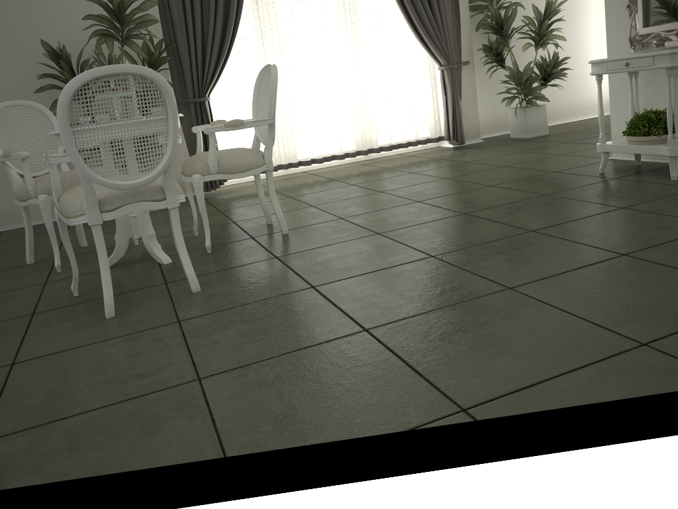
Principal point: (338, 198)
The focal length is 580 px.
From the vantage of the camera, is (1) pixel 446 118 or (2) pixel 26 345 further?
(1) pixel 446 118

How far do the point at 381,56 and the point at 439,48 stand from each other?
65 centimetres

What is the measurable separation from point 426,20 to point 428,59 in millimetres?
462

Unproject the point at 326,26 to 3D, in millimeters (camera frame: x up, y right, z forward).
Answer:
(1817, -129, 6146)

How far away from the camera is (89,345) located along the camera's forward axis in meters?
2.27

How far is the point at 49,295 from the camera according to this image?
303cm

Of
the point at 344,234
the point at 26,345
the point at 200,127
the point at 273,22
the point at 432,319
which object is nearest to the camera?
the point at 432,319

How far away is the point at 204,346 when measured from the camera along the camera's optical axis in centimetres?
211

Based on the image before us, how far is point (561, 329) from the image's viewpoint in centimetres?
186

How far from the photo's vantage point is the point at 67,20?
5.35m

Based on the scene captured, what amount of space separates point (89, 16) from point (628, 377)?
4.57 metres

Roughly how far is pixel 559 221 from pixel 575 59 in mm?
5509

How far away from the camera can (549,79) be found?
6730 millimetres

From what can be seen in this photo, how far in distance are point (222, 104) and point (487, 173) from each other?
271 cm

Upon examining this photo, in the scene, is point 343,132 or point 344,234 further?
point 343,132

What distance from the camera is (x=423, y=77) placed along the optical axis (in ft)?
22.0

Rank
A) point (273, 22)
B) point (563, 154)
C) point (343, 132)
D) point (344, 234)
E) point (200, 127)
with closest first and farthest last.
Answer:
point (344, 234)
point (200, 127)
point (563, 154)
point (273, 22)
point (343, 132)

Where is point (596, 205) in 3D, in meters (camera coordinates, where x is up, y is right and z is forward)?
(-0.04, 1.47, 3.33)

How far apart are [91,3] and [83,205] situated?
3593mm

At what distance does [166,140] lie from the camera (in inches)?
103

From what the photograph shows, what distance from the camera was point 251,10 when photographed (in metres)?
5.85

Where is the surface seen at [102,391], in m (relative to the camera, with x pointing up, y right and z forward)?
(-0.61, -0.76, 1.87)

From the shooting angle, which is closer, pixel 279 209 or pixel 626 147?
pixel 279 209
